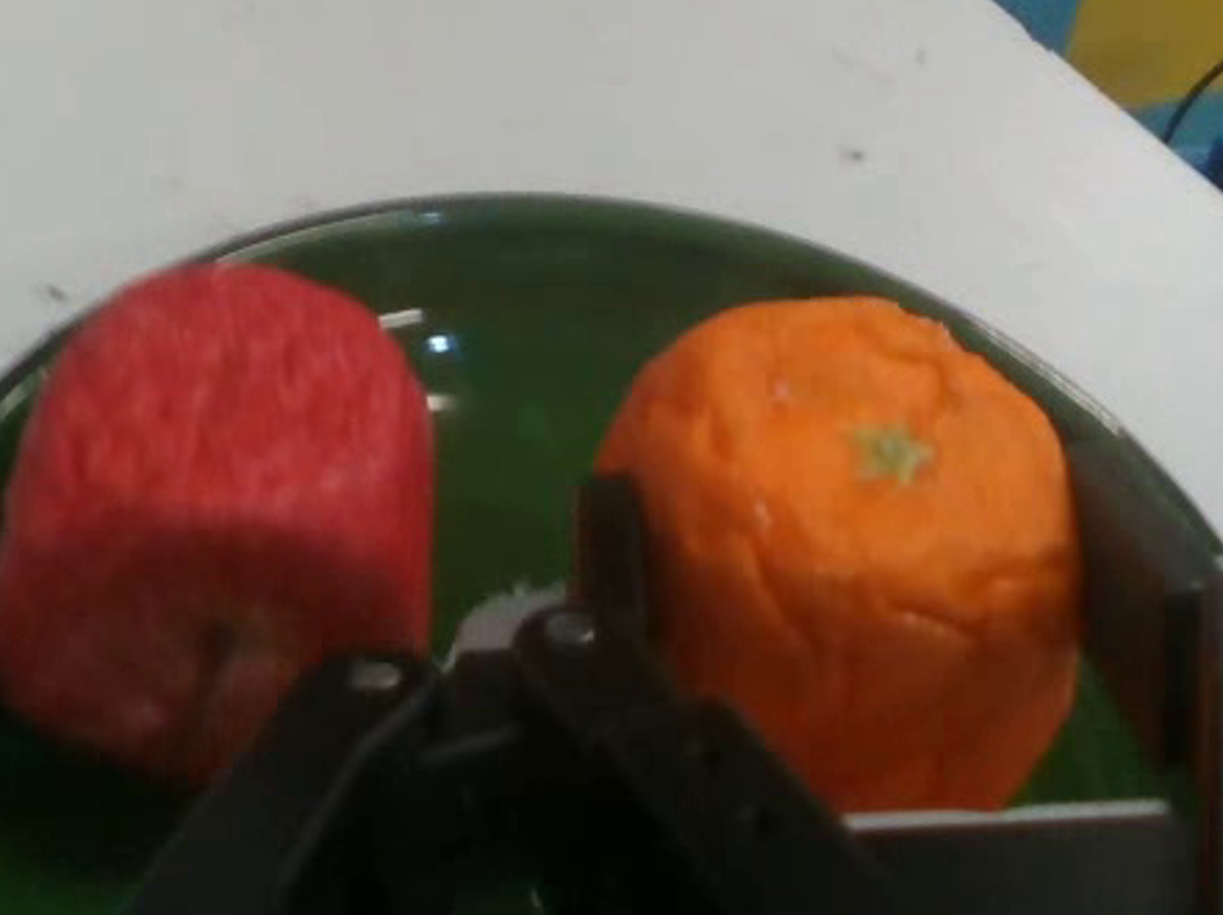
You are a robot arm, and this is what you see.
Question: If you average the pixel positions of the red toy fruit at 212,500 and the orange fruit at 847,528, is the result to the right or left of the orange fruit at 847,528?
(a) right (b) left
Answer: b

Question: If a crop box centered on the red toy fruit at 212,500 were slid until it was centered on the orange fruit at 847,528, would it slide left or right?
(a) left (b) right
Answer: b

